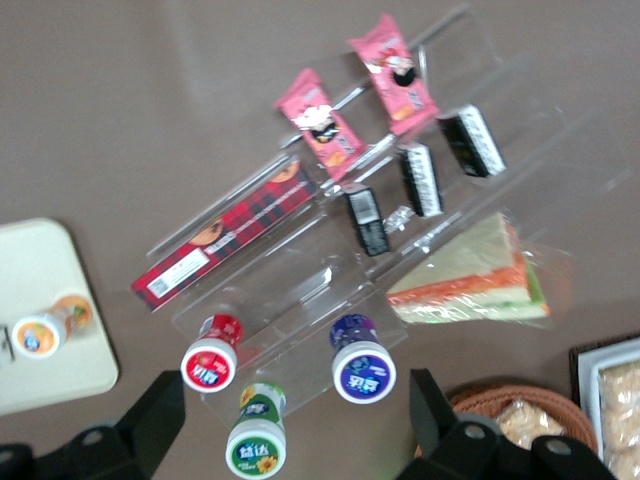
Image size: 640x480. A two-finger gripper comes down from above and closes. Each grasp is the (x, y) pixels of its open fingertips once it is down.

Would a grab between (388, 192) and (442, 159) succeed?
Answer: Yes

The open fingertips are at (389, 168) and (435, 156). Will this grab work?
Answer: Yes

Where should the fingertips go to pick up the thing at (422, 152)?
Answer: [[394, 184], [437, 171]]

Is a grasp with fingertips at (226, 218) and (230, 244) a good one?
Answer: No

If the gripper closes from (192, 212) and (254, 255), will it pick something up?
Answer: Yes

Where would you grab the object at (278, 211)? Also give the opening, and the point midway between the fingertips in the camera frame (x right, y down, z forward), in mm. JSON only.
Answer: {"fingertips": [[209, 210], [244, 254]], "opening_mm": 65, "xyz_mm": [-115, -9, 455]}

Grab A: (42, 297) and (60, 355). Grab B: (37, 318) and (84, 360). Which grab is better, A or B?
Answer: A

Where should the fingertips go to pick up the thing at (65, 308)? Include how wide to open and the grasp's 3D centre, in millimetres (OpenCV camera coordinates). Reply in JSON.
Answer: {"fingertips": [[30, 305], [72, 348]], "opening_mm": 75, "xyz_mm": [-354, 112, 495]}

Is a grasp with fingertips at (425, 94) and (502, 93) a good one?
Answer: No

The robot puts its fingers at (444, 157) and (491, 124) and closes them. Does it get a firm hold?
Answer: Yes

